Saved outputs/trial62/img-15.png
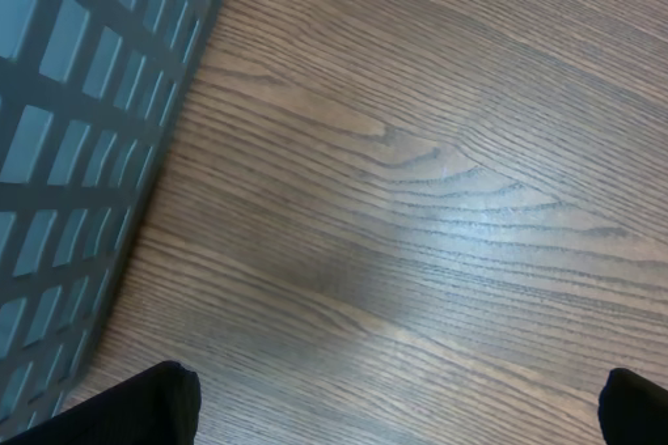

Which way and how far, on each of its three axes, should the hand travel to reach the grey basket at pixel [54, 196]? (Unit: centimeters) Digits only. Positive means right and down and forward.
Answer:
-12.9, -1.5, 8.0
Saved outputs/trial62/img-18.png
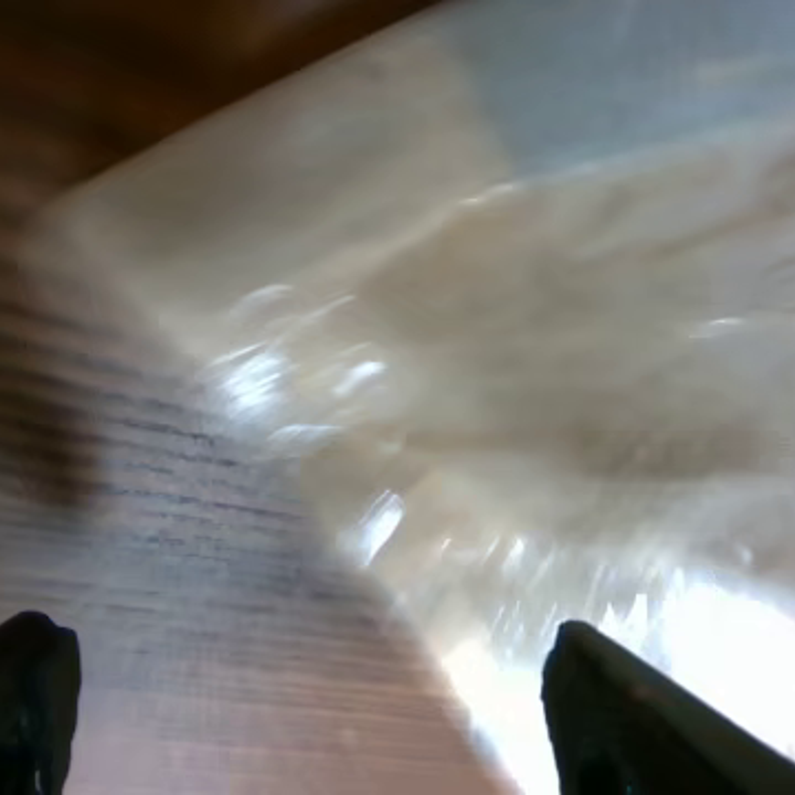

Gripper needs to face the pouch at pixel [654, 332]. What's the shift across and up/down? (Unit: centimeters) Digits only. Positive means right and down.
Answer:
4.8, -3.8
